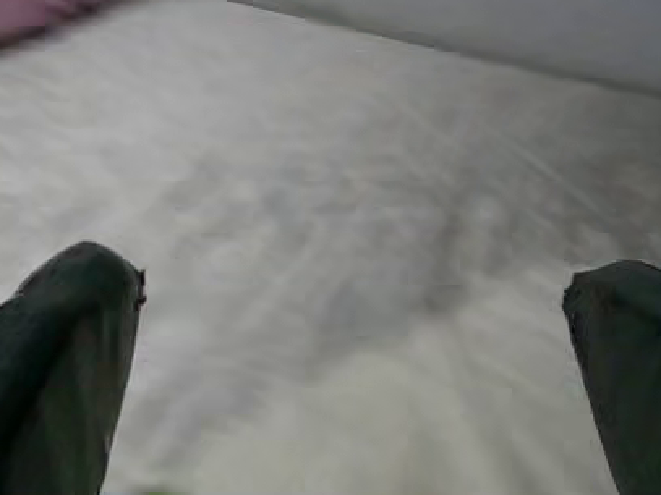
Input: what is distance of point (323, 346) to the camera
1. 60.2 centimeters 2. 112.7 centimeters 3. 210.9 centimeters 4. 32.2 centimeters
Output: 1.
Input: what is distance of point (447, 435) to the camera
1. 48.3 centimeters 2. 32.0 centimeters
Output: 2.
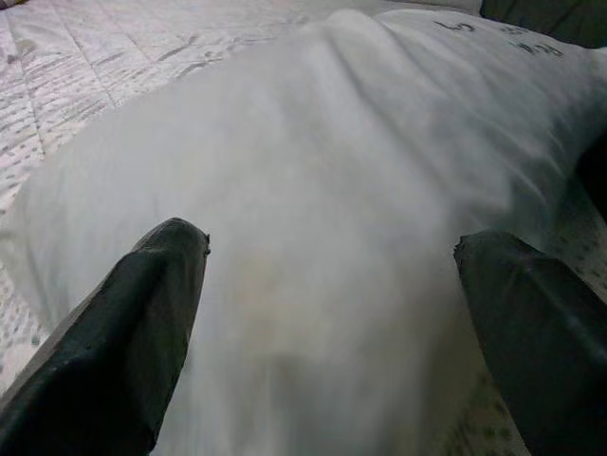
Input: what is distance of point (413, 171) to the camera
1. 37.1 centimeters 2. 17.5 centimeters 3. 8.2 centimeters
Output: 2.
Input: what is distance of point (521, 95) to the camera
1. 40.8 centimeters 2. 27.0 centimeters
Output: 2.
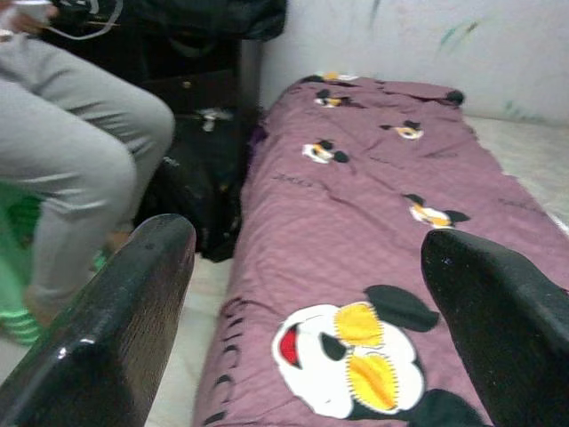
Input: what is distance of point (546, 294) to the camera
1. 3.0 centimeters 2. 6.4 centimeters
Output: 2.
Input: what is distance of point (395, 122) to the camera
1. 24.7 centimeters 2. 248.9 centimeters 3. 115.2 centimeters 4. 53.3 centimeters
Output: 3.
